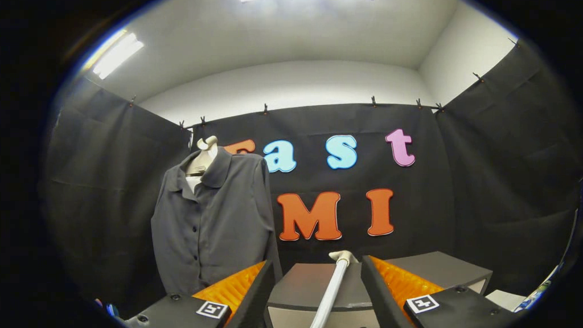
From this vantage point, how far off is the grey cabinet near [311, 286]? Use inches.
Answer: Close to 14.6 in.
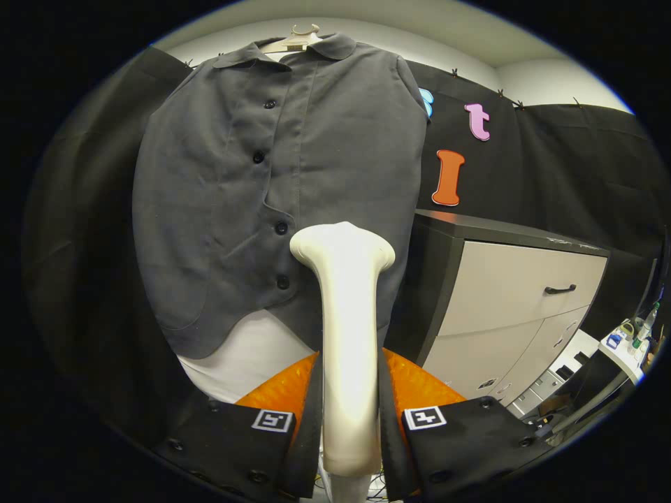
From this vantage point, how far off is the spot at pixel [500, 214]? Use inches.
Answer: Close to 41.0 in.
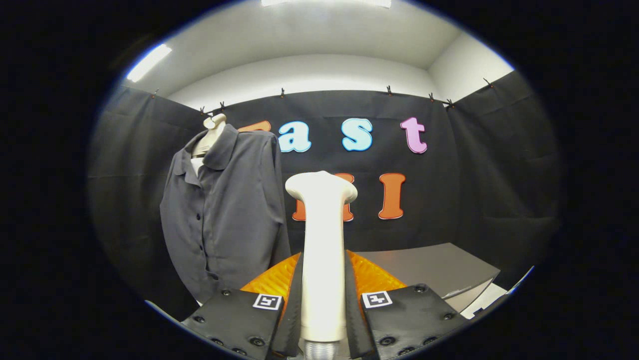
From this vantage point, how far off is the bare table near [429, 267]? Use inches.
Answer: Close to 13.2 in.
